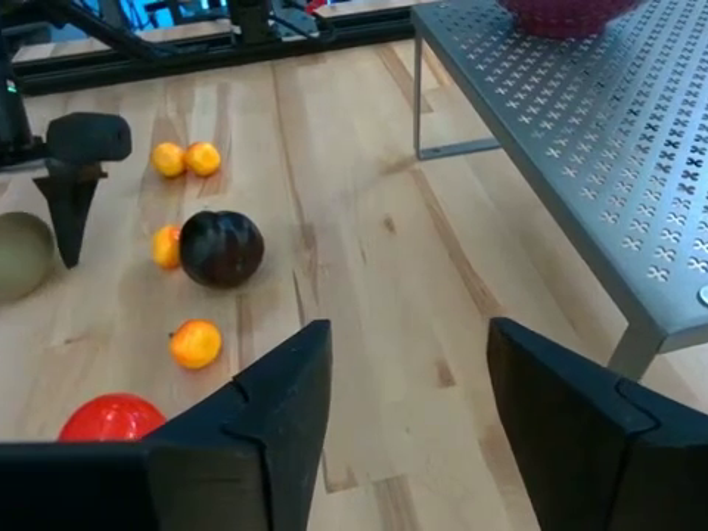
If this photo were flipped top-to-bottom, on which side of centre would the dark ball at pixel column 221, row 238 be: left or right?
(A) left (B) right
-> A
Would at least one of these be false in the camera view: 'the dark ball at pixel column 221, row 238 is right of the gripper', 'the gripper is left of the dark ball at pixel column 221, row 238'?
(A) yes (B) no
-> A
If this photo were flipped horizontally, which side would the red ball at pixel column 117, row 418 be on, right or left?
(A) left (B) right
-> B
